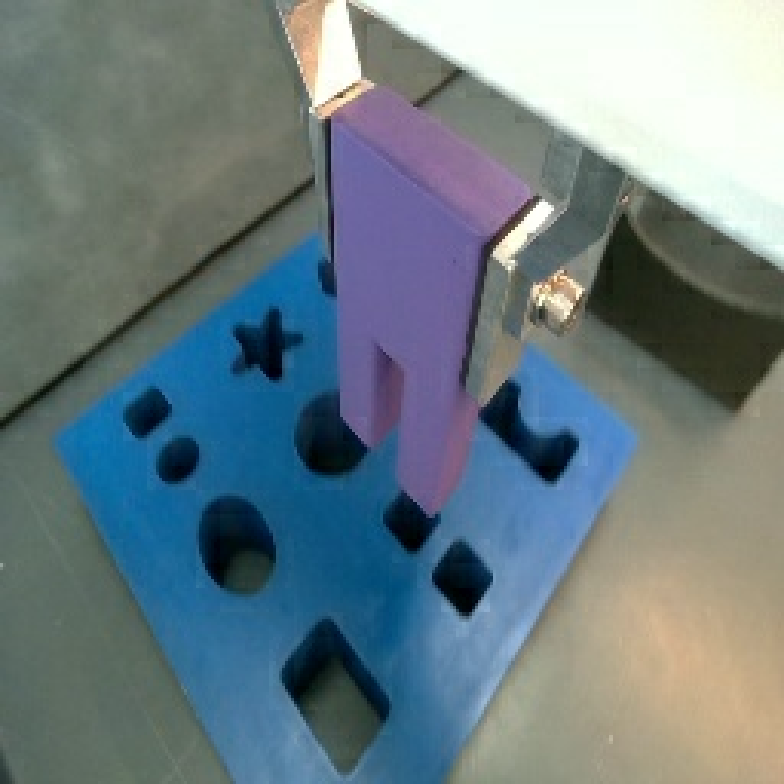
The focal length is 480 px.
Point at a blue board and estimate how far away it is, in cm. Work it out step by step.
Position in the image: (215, 463)
Edge pixels: (106, 401), (521, 644)
Apparent span = sqrt((521 - 106)^2 + (644 - 401)^2) = 481 px
True span ≈ 23.6 cm
Depth = focal length * true span / apparent span = 480 * 23.6 / 481 = 23.6 cm
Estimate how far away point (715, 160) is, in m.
0.06
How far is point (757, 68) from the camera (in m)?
0.06
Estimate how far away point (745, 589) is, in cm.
27.3
